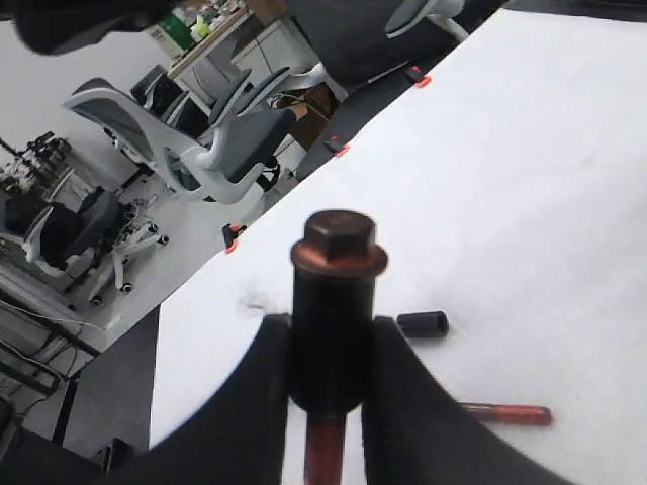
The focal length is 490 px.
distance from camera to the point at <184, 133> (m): 1.5
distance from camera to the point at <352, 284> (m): 0.1
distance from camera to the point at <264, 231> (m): 0.6
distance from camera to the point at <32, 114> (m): 2.9
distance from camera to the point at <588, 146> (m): 0.4
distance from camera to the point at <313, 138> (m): 2.0
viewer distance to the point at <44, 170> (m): 2.7
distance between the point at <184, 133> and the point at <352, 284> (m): 1.5
